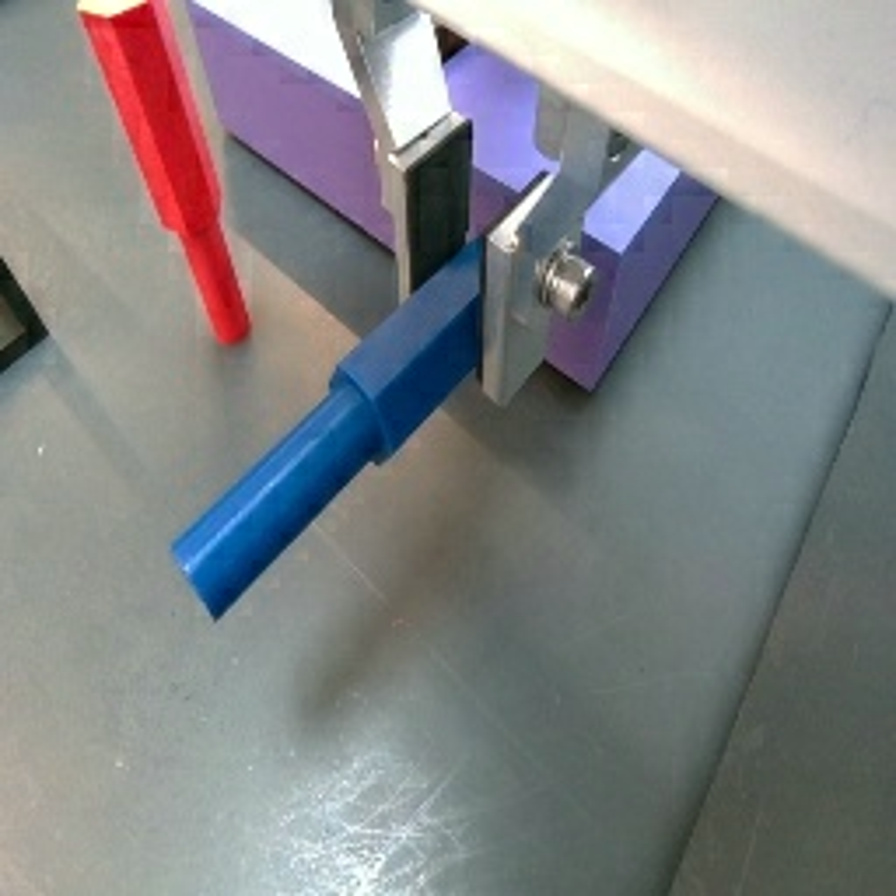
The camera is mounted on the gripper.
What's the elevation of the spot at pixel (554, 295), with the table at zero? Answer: 3.0 inches
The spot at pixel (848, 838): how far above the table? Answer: 1.3 inches
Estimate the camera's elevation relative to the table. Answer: 6.4 inches
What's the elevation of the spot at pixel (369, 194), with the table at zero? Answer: 0.8 inches
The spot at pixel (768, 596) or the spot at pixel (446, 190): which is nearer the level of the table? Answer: the spot at pixel (768, 596)
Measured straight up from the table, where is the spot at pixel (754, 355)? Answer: 0.0 inches
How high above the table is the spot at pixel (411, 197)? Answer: 3.1 inches
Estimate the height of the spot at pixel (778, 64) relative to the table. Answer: 5.3 inches
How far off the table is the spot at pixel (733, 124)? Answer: 5.1 inches
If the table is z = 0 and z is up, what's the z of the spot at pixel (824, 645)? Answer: 0.8 inches
